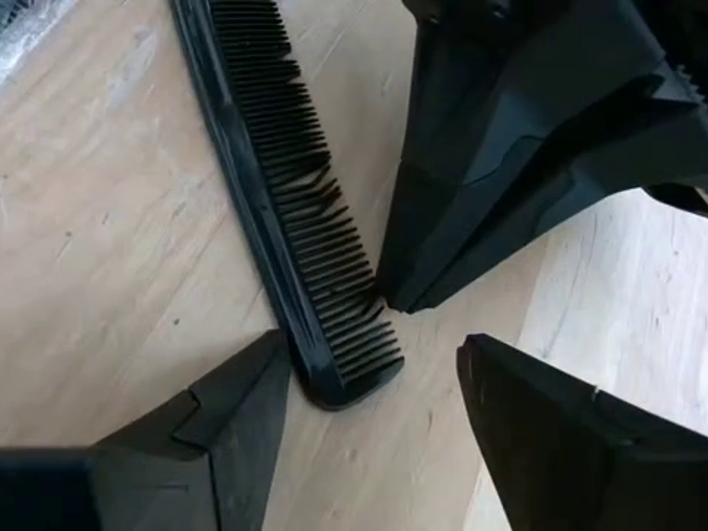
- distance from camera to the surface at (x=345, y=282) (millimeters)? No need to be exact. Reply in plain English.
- It's roughly 115mm from the lens.
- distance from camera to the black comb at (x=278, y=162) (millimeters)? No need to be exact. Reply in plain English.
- It's roughly 112mm from the lens.
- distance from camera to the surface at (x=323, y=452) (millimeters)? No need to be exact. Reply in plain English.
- It's roughly 107mm from the lens.
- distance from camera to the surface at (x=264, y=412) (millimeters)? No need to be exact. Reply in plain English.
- It's roughly 83mm from the lens.
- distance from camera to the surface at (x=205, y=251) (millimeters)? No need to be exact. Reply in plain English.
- It's roughly 102mm from the lens.
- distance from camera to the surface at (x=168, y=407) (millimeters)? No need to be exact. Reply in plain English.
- It's roughly 68mm from the lens.
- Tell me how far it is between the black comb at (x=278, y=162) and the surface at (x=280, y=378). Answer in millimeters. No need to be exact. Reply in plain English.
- approx 50mm
